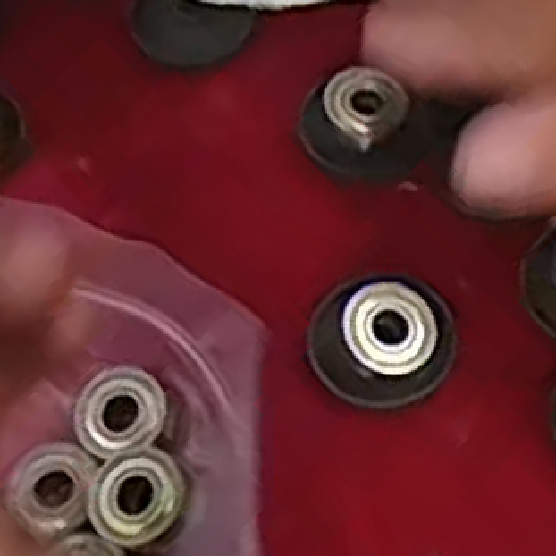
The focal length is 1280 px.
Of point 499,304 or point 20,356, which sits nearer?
point 20,356

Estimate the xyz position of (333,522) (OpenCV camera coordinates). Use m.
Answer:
(0.012, 0.053, 0.276)

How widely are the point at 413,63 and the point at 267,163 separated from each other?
59 mm

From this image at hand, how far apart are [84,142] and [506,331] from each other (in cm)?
12.1

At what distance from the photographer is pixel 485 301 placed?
300 millimetres

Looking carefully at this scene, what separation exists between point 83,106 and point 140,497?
0.12 meters

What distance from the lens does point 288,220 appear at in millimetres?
321

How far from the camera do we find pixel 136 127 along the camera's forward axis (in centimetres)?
33.8

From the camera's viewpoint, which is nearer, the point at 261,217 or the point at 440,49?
the point at 440,49

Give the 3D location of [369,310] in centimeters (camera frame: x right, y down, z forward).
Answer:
(2.0, 0.7, 28.6)

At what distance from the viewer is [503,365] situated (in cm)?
29.2

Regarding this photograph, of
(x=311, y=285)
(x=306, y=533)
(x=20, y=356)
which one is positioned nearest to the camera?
(x=20, y=356)

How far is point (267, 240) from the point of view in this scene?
0.32m

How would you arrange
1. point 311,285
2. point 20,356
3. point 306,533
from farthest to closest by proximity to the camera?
point 311,285 → point 306,533 → point 20,356

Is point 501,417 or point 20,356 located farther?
point 501,417

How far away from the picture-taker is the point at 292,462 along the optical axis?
0.28 m

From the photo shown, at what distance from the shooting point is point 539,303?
0.953ft

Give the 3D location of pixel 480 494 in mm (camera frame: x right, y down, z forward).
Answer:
(44, 47, 277)

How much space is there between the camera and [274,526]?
0.908 feet

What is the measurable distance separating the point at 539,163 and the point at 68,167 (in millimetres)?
134

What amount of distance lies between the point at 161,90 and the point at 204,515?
0.403ft

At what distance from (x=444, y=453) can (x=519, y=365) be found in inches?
1.12

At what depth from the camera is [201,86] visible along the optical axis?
1.117 ft
